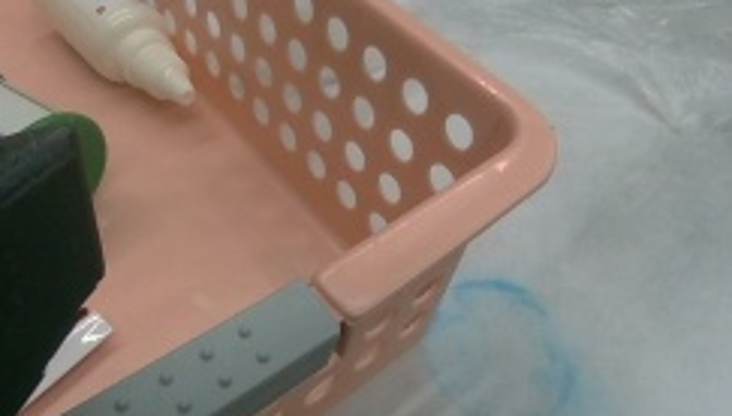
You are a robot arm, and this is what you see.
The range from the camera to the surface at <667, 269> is 226 millimeters.
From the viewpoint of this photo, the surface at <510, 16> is 321 millimeters away.
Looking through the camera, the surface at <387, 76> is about 163 millimeters away.
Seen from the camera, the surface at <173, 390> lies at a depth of 87 millimeters.
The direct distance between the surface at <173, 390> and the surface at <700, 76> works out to 305 millimeters.
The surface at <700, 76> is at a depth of 310 millimeters.
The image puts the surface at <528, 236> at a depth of 227 millimeters.
